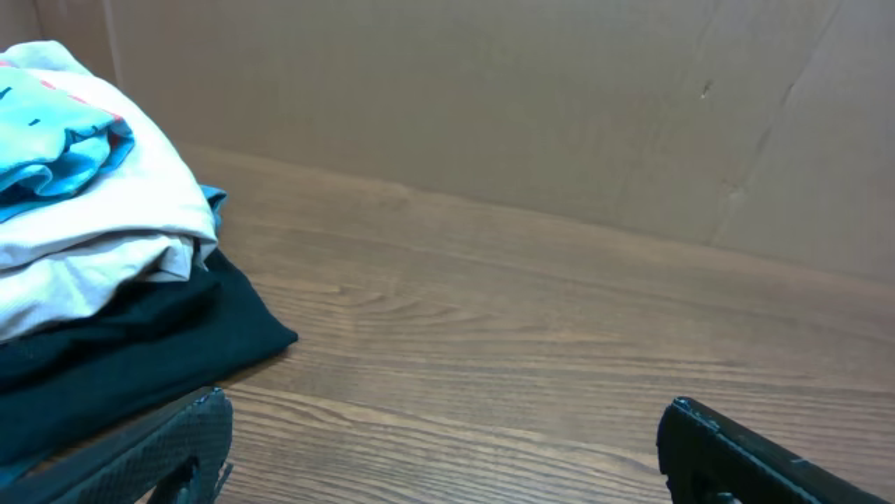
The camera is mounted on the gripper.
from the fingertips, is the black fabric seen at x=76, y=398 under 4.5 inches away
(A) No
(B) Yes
(A)
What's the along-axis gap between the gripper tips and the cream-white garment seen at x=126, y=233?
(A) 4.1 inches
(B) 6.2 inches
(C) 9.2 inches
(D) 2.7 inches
(B)
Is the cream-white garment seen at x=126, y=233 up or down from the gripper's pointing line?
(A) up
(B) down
(B)
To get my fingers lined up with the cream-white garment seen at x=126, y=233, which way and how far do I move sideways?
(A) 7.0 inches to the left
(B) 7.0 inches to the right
(A)
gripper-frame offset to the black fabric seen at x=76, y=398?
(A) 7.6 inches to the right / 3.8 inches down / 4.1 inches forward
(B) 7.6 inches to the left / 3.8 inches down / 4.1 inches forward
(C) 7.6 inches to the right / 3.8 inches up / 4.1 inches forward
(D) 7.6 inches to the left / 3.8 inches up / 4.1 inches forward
(B)
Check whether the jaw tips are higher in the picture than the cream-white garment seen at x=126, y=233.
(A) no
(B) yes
(A)
